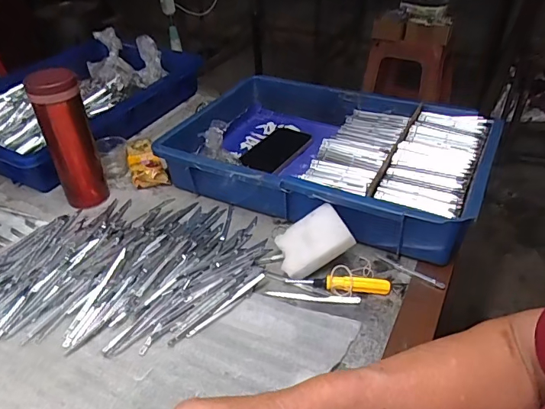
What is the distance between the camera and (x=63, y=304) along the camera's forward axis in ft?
1.554

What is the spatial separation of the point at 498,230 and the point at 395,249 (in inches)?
39.55

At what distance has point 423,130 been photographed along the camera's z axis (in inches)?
23.92

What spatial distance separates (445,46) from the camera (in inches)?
61.47

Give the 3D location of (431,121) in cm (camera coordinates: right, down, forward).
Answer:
(22.7, -11.8, 63.1)

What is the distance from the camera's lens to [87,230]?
21.67 inches

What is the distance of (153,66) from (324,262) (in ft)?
1.662

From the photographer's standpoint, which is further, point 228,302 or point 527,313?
point 228,302

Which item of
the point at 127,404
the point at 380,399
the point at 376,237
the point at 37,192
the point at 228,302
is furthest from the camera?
the point at 37,192

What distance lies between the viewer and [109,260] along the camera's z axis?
505mm

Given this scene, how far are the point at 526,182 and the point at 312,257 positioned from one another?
1320 millimetres

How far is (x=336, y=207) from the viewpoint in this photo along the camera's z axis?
0.509m

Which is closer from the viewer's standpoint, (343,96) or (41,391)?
(41,391)

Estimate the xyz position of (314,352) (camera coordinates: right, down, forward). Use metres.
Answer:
(0.040, 0.141, 0.422)

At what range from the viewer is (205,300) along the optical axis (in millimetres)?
472

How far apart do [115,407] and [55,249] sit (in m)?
0.218

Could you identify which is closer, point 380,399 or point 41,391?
point 380,399

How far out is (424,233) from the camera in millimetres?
486

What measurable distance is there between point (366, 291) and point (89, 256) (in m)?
0.314

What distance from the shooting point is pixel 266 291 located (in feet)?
1.622

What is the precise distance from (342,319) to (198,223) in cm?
23.5

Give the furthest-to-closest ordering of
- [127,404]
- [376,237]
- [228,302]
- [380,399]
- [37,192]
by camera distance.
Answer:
[37,192] > [376,237] > [228,302] > [127,404] > [380,399]

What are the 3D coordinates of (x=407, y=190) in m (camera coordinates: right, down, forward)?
(0.159, -0.017, 0.520)
